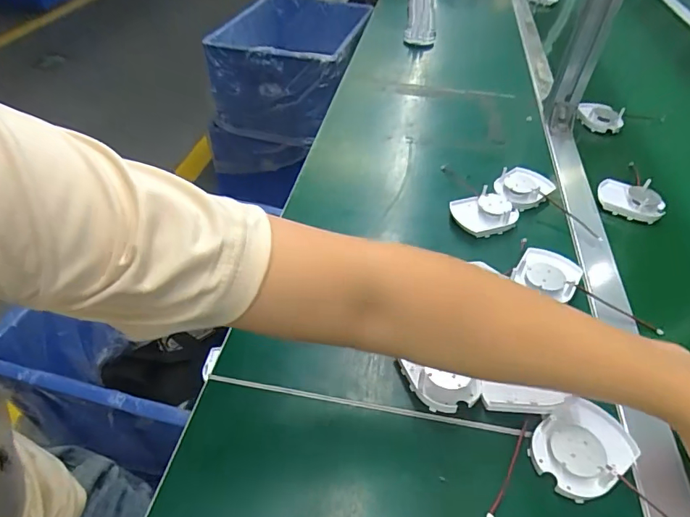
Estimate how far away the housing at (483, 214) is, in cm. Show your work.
Edges: (459, 226), (510, 202)
True size ≈ 6.8 cm
Size in pixels = √((510 − 459)² + (226 − 202)²) = 56 px
Focal length ≈ 470 px
Distance = focal length × true size ÷ size in pixels = 470 × 6.8 ÷ 56 = 57.1 cm
